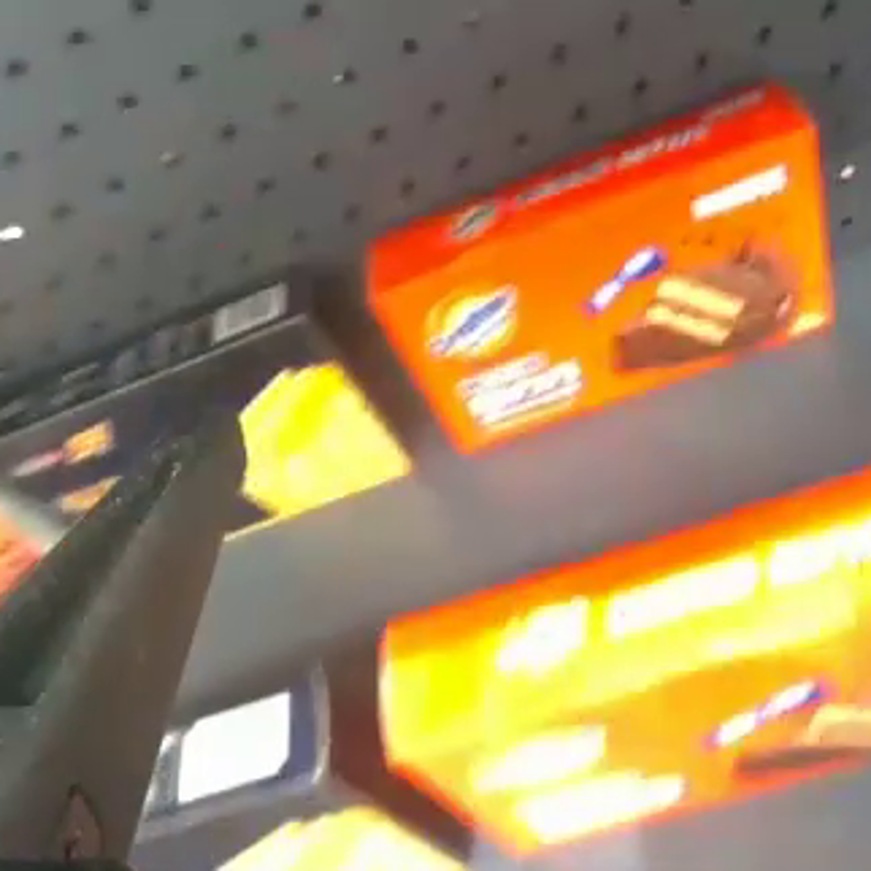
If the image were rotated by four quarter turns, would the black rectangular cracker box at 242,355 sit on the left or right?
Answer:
Left.
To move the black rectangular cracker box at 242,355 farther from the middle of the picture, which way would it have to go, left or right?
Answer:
Left.
